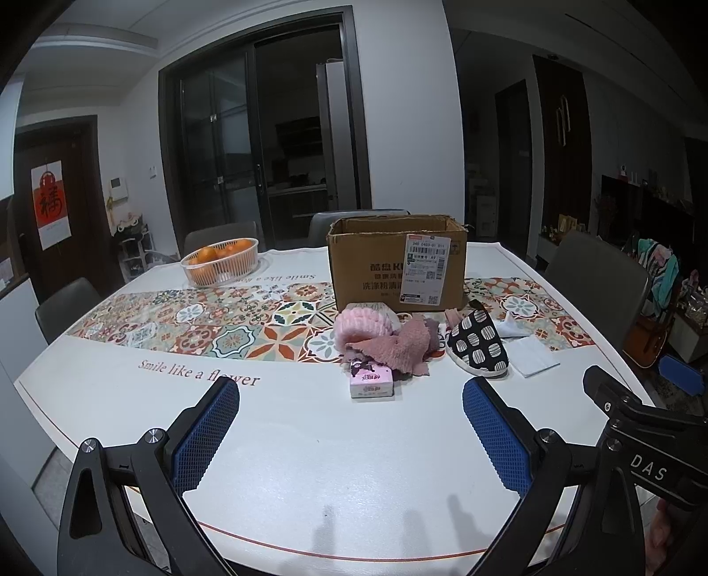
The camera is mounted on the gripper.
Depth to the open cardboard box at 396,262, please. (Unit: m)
0.445 m
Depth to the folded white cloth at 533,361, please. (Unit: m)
0.328 m
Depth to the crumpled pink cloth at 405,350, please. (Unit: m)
0.341 m
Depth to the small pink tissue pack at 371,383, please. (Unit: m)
0.312 m
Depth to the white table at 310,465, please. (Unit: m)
0.243 m
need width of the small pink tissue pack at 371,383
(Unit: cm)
5.3 cm
